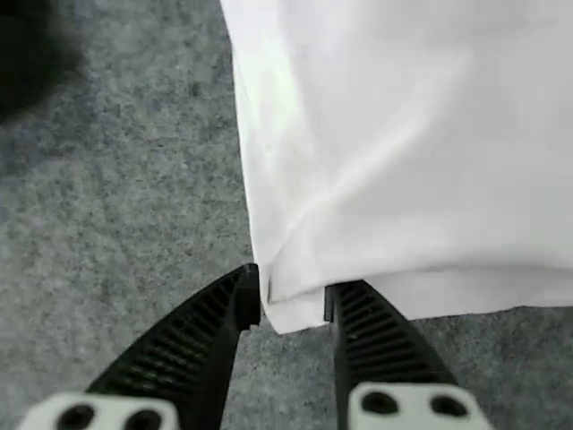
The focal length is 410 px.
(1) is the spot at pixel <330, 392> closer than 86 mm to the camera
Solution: no
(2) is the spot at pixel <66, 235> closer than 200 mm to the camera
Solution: yes
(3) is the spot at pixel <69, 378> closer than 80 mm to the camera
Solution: no
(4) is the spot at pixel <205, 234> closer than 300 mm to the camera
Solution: yes
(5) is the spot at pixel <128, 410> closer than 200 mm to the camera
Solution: yes
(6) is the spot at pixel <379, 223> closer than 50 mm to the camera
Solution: no
